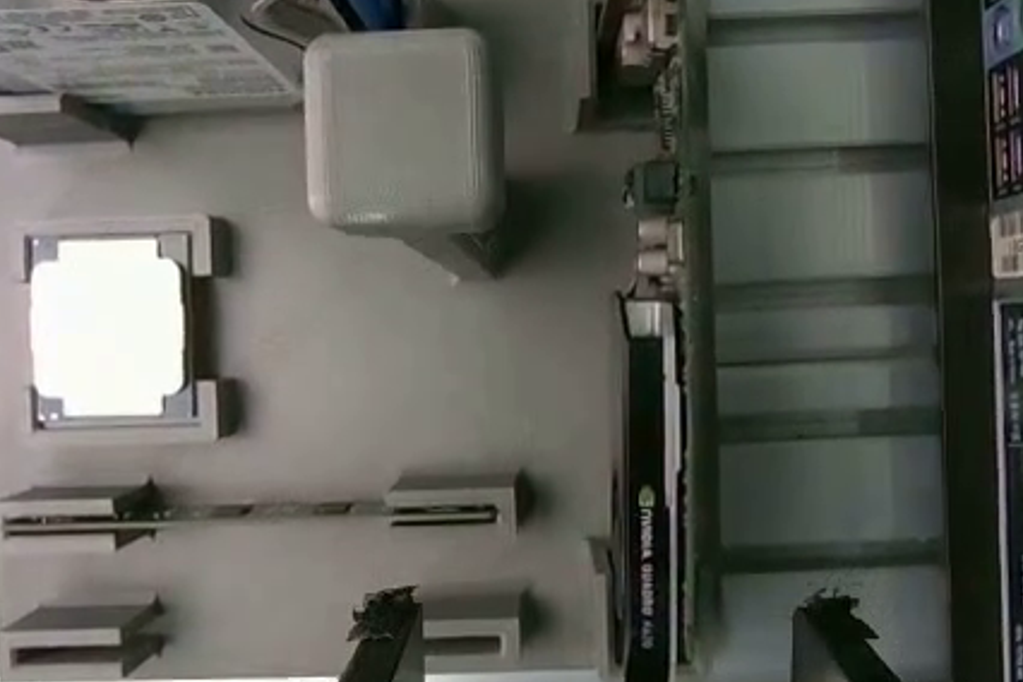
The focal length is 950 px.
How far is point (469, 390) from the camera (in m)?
0.279
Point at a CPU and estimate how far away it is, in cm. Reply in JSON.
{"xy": [114, 322], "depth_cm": 26.4}
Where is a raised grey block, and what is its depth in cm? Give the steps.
Location: (402, 128)
Opposite edges: (307, 160), (503, 151)
Size in pixels = √((503 - 307)² + (160 - 151)²) = 196 px
Real size ≈ 2.9 cm
Distance = focal length × real size / size in pixels = 950 × 2.9 / 196 = 14.1 cm
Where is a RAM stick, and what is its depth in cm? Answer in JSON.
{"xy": [248, 510], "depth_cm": 26.7}
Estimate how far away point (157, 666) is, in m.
0.281
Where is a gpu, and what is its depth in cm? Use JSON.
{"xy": [651, 481], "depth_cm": 20.6}
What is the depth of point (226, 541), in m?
0.279
